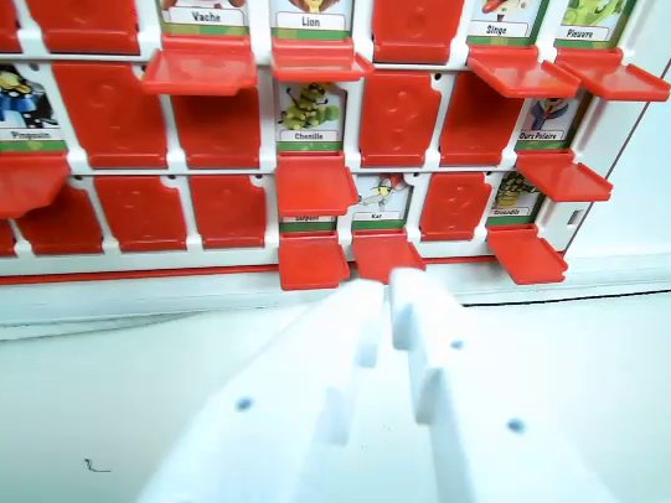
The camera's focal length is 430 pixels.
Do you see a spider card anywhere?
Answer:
nope
Point to the white table.
Answer:
<53, 390>
